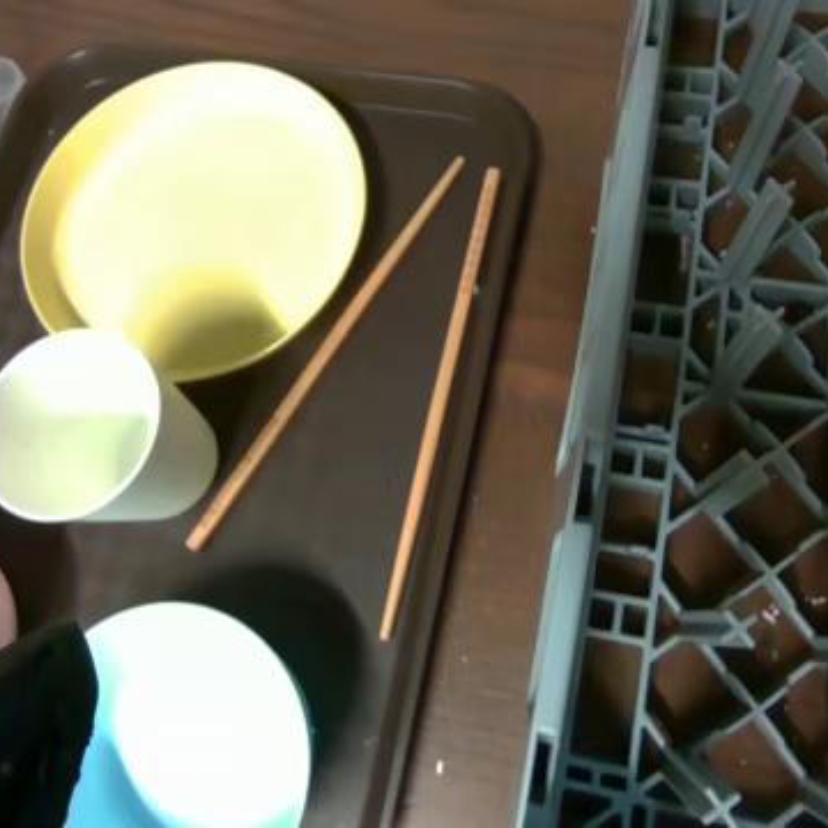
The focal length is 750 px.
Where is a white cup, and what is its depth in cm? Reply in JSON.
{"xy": [93, 438], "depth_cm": 32.4}
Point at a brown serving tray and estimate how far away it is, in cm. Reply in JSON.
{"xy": [293, 566], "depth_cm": 34.4}
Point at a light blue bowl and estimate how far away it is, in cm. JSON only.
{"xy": [201, 739], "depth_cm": 32.0}
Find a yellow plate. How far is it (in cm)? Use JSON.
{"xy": [194, 215], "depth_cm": 40.0}
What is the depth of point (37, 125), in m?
0.429
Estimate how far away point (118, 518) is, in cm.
30.3
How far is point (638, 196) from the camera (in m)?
0.274
